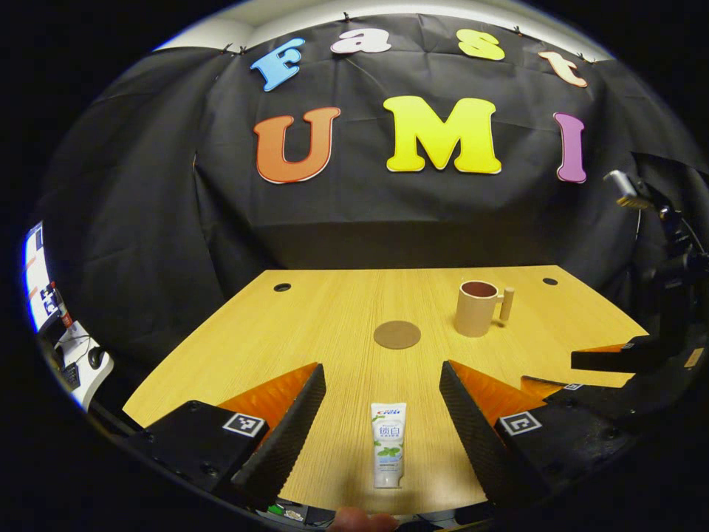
the surface at (264,365) further than 0.6 metres from cam
Return a boolean.
Answer: false
Which one is more distant from the lens: the surface at (301,394) or the surface at (459,243)?
Answer: the surface at (459,243)
Can you see whether the surface at (442,179) or the surface at (472,385) is farther from the camera?
Answer: the surface at (442,179)
Give me the range from the camera to the surface at (425,141).
Answer: 0.576 metres
Estimate the distance between the camera and the surface at (454,199).
Answer: 0.621 metres
